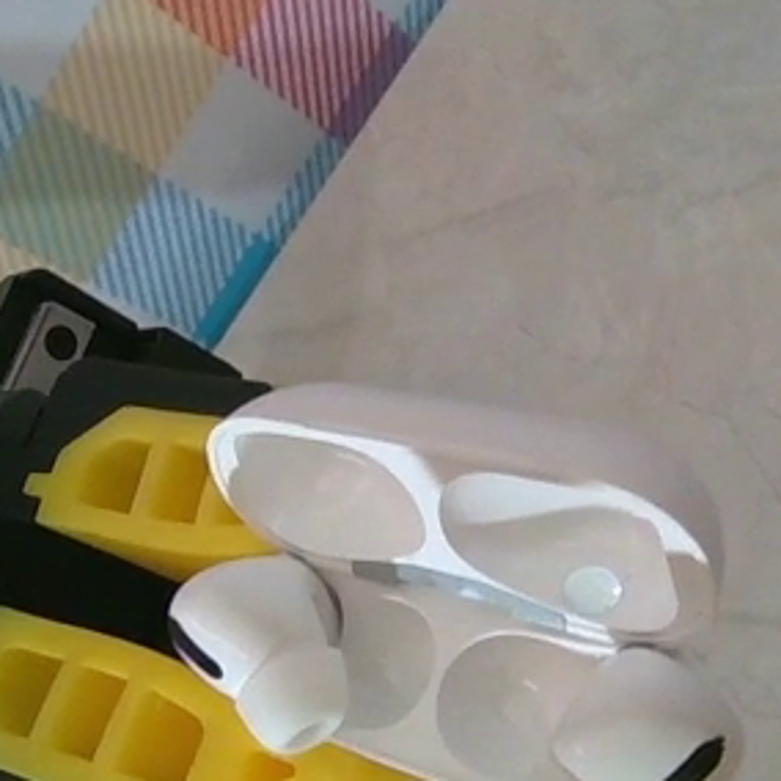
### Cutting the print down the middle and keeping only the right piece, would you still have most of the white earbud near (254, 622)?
no

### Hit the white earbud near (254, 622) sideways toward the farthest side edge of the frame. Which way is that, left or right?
right

